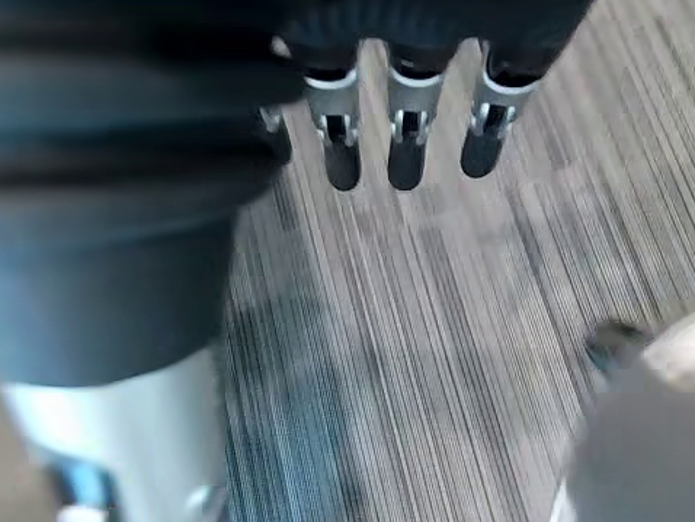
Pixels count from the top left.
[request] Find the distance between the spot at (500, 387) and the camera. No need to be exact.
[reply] Roughly 54 cm.
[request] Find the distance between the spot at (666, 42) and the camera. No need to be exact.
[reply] Roughly 58 cm.
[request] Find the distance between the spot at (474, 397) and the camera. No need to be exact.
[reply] Roughly 55 cm.
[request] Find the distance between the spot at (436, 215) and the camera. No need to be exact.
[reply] Roughly 61 cm.
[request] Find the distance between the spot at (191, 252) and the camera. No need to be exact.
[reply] Roughly 8 cm.
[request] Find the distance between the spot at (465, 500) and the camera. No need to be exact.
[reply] Roughly 52 cm.
